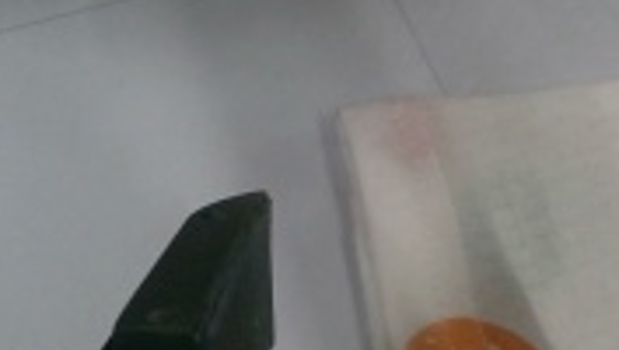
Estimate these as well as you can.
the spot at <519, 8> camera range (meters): 0.166
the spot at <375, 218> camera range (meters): 0.142
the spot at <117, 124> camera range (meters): 0.156
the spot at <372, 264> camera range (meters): 0.137
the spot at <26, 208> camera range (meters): 0.148
